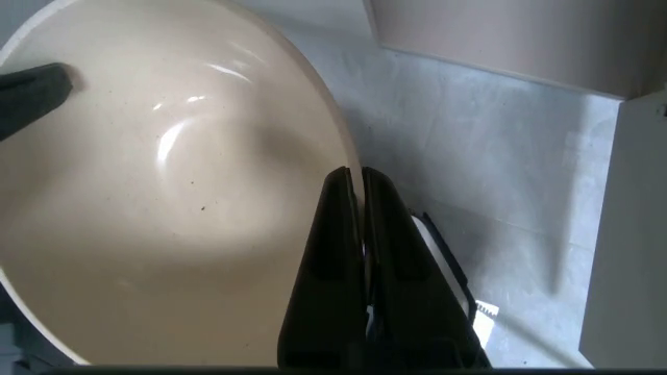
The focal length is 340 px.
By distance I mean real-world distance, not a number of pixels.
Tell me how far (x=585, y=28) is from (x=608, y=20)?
0.097ft

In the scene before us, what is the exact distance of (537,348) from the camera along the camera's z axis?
0.694m

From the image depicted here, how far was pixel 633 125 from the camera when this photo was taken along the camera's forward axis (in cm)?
48.3

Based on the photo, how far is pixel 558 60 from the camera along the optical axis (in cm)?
53.8

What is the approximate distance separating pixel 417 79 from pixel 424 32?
11.5 cm

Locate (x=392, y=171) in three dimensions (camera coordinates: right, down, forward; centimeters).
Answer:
(12.6, -3.1, 72.5)

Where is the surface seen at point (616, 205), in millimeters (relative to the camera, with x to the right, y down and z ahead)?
(411, 29, 493)

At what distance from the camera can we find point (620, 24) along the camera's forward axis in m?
0.506

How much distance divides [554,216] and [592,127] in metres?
0.174

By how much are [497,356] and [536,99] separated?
53.7 cm

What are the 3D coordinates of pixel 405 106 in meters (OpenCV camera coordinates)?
(0.148, -0.161, 0.695)

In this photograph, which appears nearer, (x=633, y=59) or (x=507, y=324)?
(x=633, y=59)

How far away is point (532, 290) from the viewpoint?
0.670 metres

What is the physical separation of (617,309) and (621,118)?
0.280 m

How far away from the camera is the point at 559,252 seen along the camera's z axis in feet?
2.126

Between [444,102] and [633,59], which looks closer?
[633,59]

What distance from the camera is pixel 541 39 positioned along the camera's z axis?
1.763ft

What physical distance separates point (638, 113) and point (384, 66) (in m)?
0.414

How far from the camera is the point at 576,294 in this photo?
65.0 cm

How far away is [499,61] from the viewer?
559 mm
